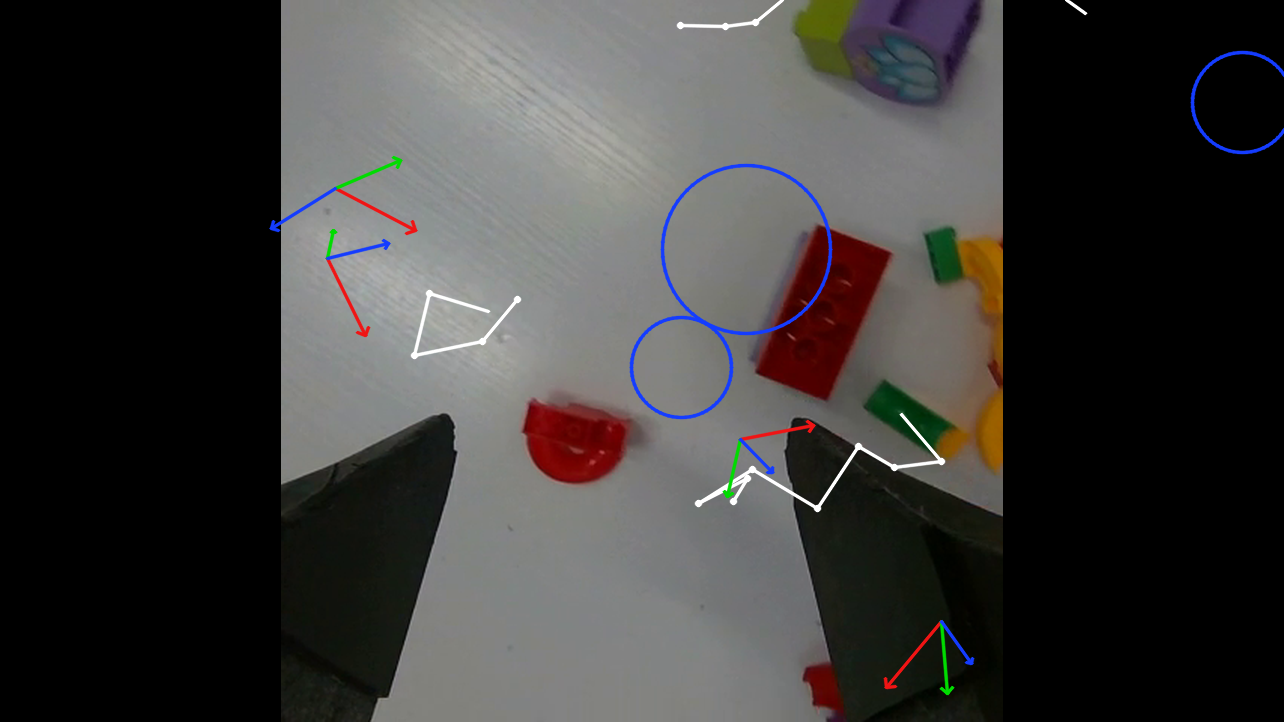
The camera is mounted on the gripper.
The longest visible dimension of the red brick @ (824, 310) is 6.3 cm.
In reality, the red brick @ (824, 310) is 3.1 cm wide.
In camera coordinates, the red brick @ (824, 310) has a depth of 23.5 cm.
